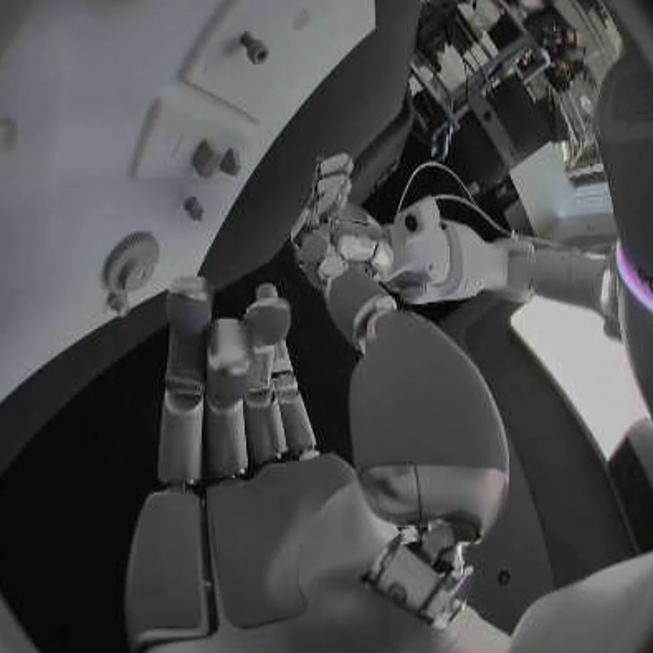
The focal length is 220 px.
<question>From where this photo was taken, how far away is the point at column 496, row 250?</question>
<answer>36.8 cm</answer>
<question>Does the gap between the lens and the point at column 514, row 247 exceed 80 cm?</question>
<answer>no</answer>
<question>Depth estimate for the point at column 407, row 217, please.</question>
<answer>27.0 cm</answer>
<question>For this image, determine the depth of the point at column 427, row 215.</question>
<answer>25.4 cm</answer>
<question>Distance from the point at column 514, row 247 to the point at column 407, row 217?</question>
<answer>30.3 cm</answer>
